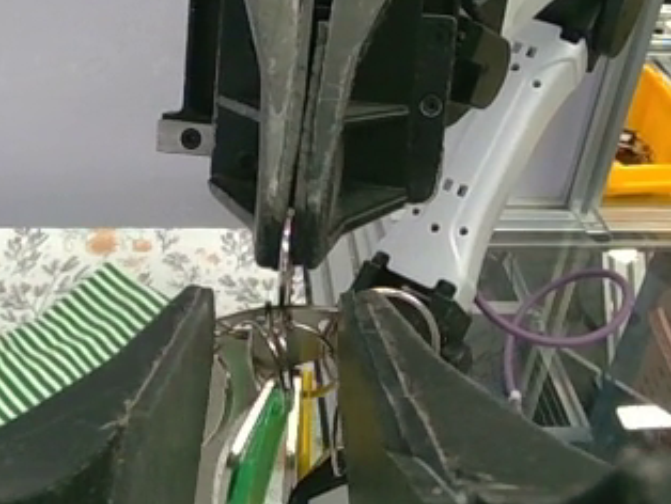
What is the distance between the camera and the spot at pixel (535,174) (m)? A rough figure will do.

0.88 m.

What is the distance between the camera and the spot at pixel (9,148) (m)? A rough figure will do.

0.80 m.

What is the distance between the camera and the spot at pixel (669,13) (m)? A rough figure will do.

1.35 m.

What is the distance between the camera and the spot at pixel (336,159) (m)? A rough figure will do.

0.16 m.

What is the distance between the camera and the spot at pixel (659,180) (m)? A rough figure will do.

0.91 m.

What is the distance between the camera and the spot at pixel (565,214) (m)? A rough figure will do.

0.89 m.

